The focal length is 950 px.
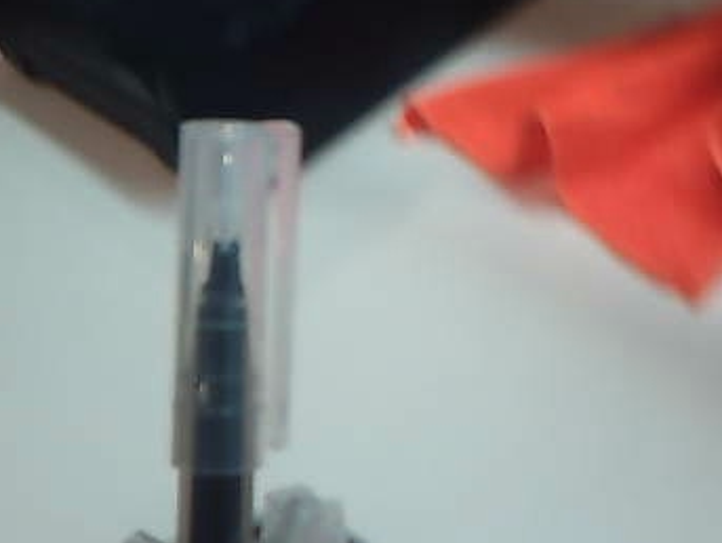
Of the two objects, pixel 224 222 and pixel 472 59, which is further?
pixel 472 59

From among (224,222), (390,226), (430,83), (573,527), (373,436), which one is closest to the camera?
(224,222)

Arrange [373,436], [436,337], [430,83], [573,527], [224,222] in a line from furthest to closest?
[430,83]
[436,337]
[373,436]
[573,527]
[224,222]

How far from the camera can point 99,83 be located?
590 mm

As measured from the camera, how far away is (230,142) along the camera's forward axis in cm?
10.0

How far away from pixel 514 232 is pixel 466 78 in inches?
5.65

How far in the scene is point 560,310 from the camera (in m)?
0.413

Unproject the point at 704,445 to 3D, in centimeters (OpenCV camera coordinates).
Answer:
(12.0, 6.1, 35.1)

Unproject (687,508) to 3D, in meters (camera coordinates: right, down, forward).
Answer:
(0.109, 0.079, 0.335)

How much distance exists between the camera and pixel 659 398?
0.369m

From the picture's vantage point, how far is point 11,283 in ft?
1.760

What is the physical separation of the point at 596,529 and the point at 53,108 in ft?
1.667

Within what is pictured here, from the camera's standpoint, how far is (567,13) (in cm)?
58.7

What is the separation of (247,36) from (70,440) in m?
0.217

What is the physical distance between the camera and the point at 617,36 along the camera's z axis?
0.552 meters

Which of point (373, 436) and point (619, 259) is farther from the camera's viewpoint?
point (619, 259)

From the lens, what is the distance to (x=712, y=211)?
421 mm

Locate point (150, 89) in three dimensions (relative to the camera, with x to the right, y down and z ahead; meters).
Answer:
(-0.115, -0.099, 0.511)

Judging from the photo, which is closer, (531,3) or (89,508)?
(89,508)

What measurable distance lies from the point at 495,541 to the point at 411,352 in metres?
0.098

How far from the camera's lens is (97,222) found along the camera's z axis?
22.03 inches

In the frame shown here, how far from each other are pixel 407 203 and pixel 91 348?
17.6 cm

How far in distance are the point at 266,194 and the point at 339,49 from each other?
1.425 ft
